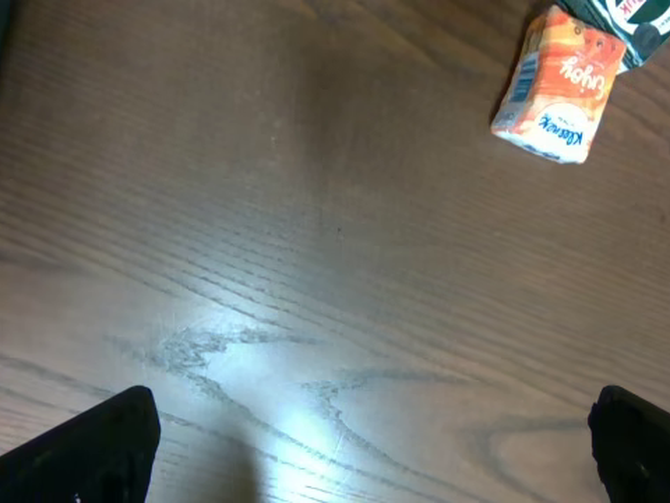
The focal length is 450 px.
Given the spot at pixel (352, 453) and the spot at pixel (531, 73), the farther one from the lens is the spot at pixel (352, 453).
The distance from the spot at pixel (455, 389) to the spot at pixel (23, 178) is 11.2 inches.
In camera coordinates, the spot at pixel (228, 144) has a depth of 10.4 inches.
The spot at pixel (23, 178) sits 10.2 inches from the camera.
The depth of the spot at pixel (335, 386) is 11.4 inches.
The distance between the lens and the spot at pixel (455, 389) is 11.7 inches.
